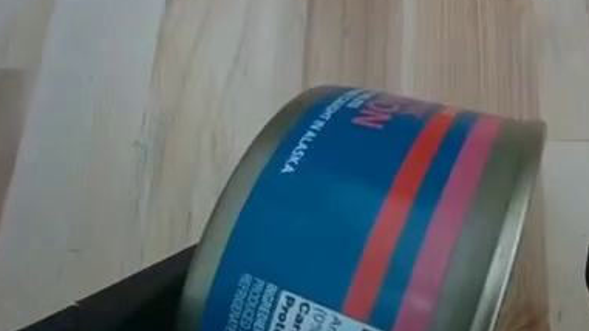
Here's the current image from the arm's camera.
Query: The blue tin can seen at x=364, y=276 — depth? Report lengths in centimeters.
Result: About 6.9 centimeters
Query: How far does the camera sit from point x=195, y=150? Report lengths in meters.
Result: About 0.172 meters
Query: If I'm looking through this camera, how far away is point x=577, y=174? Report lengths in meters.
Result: About 0.141 meters
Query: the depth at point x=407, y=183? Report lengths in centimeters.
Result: About 7.2 centimeters
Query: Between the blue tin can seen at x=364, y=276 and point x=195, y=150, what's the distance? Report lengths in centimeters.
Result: About 11.3 centimeters
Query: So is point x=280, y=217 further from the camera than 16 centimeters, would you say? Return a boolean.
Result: False
